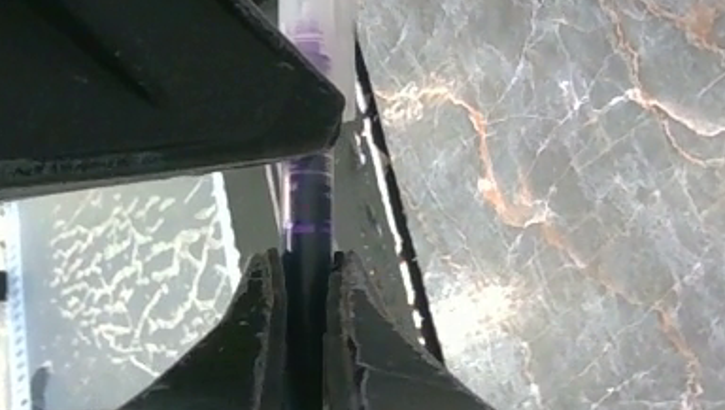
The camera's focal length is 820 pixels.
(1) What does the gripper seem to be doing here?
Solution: Gripping a slim pen-like object
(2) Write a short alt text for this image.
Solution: Gripper jaws over a veined grey surface
(3) I need to know: is pixel x=335, y=393 nearer the camera than pixel x=72, y=395 is? Write 1 for yes and 0 for no.
Solution: 1
(4) please estimate depth for pixel x=531, y=380
Solution: 27.8 centimeters
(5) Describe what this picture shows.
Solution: A dark gripper is closed around a slim pen-like object with purple markings, above a grey marble-look surface with white and rust-coloured veins.
(6) whats closer to the camera the purple pen located at x=306, y=240 or pixel x=99, y=369
Solution: the purple pen located at x=306, y=240
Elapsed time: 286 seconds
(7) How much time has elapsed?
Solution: 286 seconds
